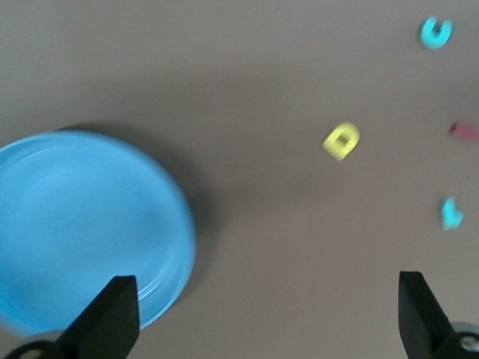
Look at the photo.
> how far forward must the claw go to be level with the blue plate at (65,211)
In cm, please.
Along the gripper's pointing direction, the blue plate at (65,211) lies ahead of the fingertips by 21.9 cm.
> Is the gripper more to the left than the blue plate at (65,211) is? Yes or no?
no
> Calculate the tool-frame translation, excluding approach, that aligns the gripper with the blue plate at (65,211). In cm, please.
To center the blue plate at (65,211) on the tool axis, the gripper moves 19.6 cm to the left and 4.1 cm down.
